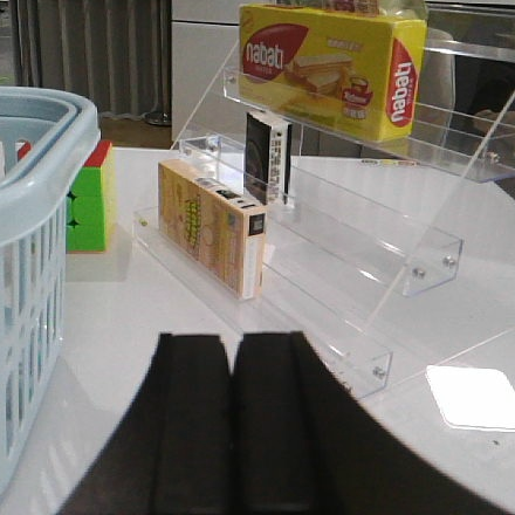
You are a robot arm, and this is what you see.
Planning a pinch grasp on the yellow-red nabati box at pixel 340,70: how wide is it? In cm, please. 9.3 cm
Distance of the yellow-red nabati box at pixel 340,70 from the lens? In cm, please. 46.8 cm
